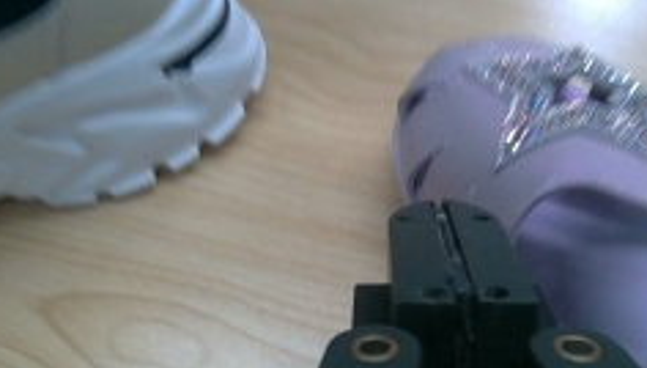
- the surface at 253,188 camera range: 17.5cm
- the surface at 97,34 depth value: 15.0cm
- nearer the camera, the surface at 94,34 or the surface at 9,210: the surface at 94,34
- the surface at 330,319 camera distance: 14.5cm
- the surface at 45,347 depth value: 14.6cm
- the surface at 61,160 depth value: 16.1cm
- true distance the surface at 94,34 to the surface at 330,319: 8.8cm
- straight-line distance the surface at 9,210 to the surface at 45,347: 4.7cm
